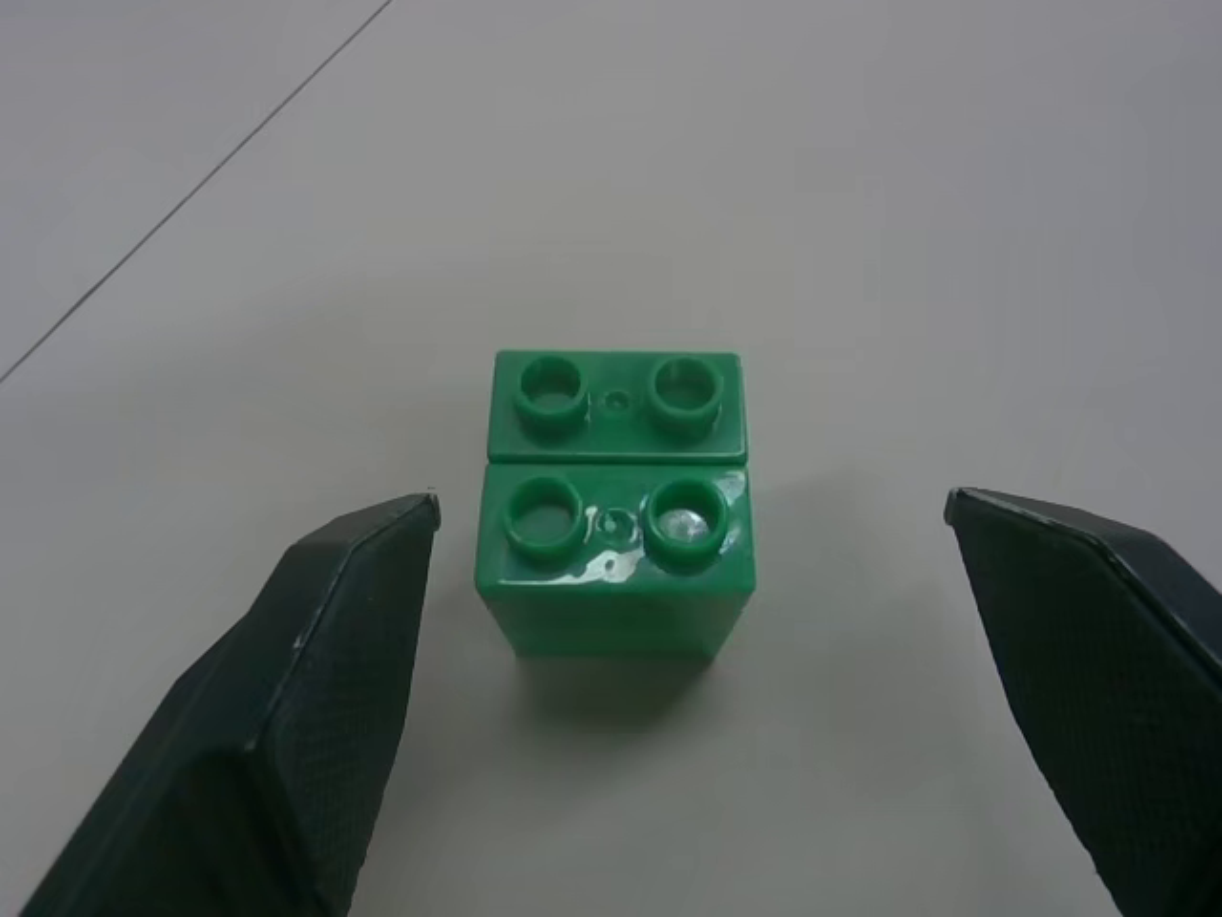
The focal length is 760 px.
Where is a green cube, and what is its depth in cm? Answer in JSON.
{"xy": [619, 505], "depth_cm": 9.5}
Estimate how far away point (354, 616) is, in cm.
7.0
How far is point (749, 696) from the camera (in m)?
0.111
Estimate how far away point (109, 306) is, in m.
0.164
